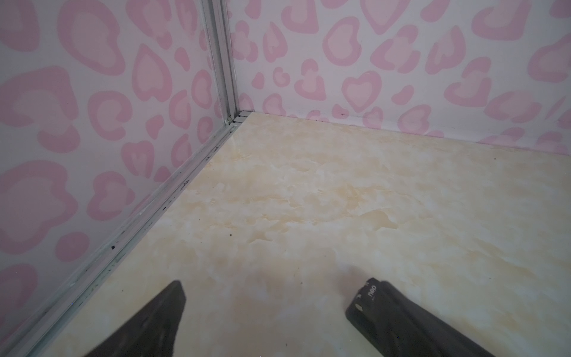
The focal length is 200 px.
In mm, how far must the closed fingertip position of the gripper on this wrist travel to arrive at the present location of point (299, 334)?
104

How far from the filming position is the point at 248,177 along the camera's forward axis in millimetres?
306

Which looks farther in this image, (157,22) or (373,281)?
(157,22)

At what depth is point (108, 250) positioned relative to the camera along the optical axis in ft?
0.880

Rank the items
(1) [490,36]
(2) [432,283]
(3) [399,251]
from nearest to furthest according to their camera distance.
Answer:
(2) [432,283] < (3) [399,251] < (1) [490,36]

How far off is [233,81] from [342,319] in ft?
1.507

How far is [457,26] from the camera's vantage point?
31.0 cm

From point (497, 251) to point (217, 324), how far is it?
0.973 feet

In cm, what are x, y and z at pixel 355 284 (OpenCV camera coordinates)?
(7.5, 9.7, 19.5)

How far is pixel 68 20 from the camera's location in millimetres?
208

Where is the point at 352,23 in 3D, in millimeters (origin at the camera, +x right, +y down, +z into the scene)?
(129, -251, 345)

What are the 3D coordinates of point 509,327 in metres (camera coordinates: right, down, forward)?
(0.195, 0.118, 0.169)

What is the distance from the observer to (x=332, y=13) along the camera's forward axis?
34.6 centimetres

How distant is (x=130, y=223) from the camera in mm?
302

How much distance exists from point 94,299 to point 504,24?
60.9 cm

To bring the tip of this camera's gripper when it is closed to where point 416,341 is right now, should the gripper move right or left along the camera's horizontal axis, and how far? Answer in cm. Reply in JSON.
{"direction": "right", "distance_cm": 4.7}

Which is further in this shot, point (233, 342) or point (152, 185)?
point (152, 185)

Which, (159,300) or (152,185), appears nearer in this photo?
(159,300)

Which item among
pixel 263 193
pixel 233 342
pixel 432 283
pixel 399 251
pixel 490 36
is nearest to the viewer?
pixel 233 342

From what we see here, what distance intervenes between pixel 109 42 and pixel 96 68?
0.036 meters

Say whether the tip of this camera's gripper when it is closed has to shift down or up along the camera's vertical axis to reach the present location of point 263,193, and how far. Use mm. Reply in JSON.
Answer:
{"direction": "up", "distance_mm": 30}

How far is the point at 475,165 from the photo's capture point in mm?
317

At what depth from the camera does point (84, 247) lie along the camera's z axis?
0.850 ft

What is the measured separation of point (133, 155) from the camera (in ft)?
0.991

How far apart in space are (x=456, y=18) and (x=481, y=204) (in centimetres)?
26.3

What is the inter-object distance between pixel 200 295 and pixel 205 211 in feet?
0.323

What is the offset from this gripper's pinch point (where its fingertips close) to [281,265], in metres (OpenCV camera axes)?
(0.004, 0.034, 0.115)
